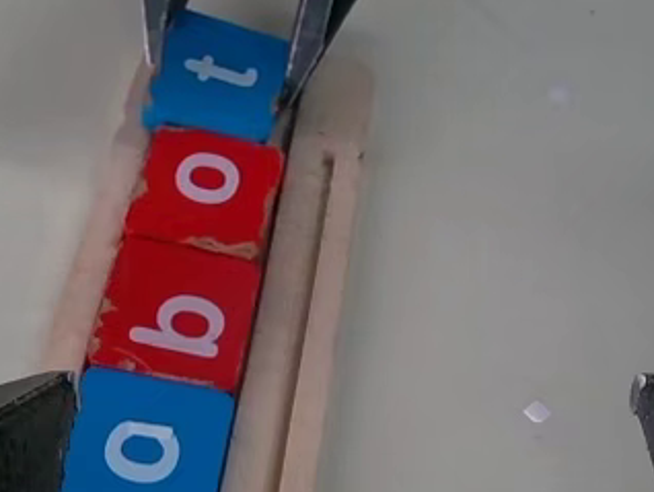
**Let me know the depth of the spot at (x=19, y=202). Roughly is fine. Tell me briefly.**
I'd estimate 186 mm.

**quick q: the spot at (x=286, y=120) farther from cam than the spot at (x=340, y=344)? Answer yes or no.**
Yes.

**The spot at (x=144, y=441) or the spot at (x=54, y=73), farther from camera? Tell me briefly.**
It would be the spot at (x=54, y=73).

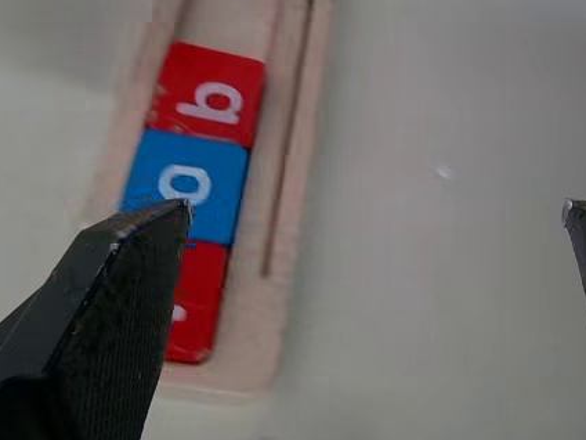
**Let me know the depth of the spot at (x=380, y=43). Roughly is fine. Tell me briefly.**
I'd estimate 194 mm.

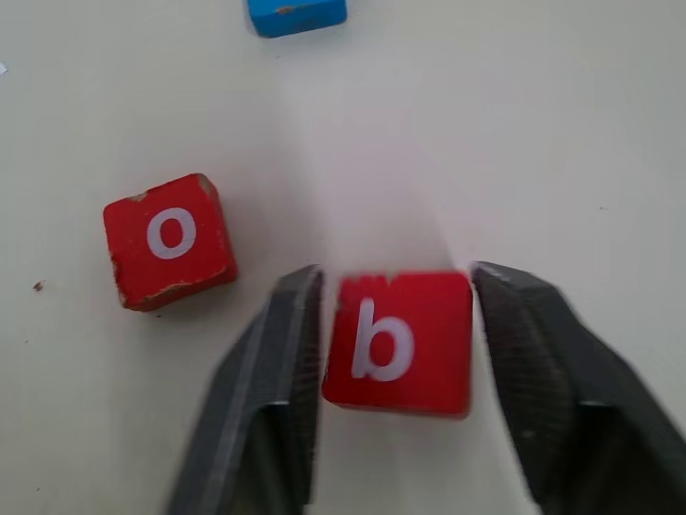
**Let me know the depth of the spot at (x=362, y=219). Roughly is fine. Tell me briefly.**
I'd estimate 121 mm.

